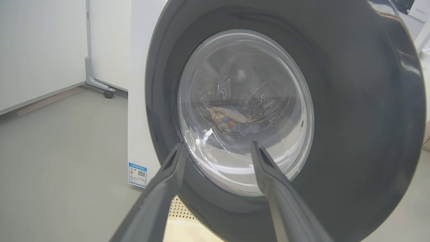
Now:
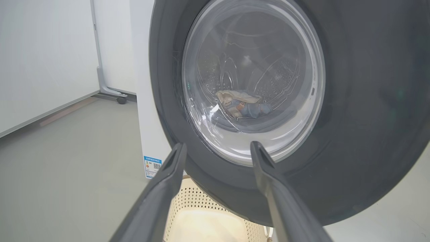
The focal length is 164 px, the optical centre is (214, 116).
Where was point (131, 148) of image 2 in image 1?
[115, 148]
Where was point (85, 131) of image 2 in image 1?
[67, 125]
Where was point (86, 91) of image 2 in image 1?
[72, 82]
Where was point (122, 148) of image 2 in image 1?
[105, 147]
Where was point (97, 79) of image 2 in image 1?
[84, 70]
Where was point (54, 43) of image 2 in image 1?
[42, 29]
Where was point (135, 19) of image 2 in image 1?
[135, 31]
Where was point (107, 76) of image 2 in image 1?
[95, 68]
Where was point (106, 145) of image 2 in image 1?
[89, 143]
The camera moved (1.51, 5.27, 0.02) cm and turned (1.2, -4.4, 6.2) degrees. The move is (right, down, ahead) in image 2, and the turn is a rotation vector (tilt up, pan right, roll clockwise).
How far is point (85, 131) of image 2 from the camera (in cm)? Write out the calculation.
Match in image 1: (67, 125)
Lens distortion: too large to triangulate
Depth by eye ≈ 72.2 cm
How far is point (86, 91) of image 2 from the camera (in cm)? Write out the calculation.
Match in image 1: (72, 82)
Lens distortion: too large to triangulate
Depth by eye ≈ 85.4 cm
